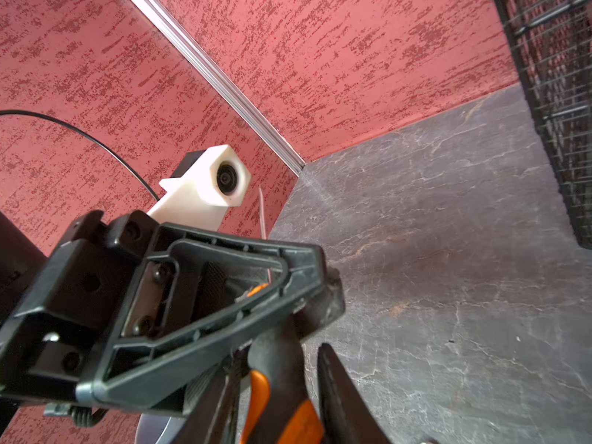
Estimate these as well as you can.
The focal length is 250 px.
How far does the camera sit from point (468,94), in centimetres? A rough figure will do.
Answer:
46
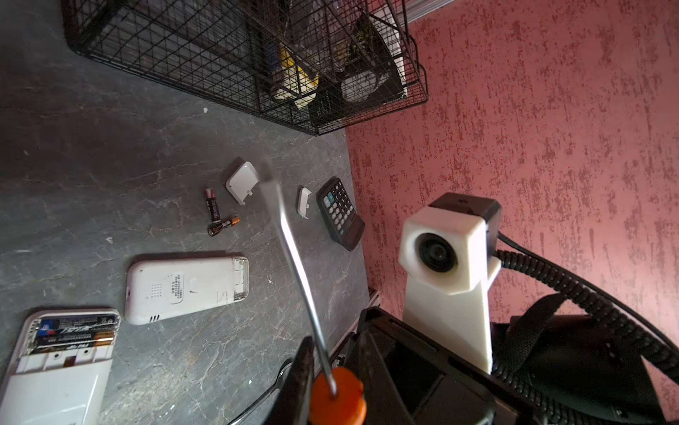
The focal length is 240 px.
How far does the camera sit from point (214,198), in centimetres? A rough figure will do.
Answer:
30
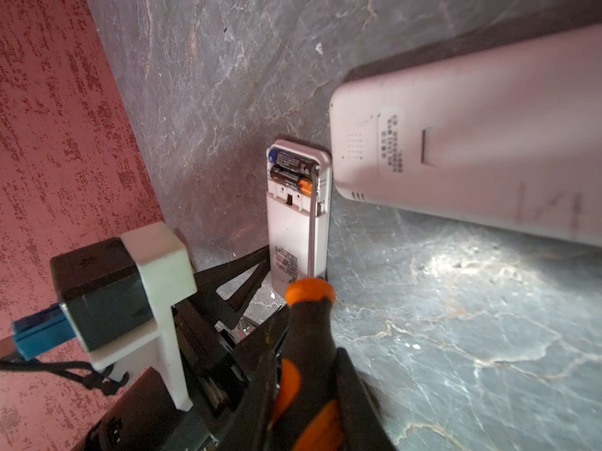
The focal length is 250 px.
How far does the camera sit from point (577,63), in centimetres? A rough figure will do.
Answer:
6
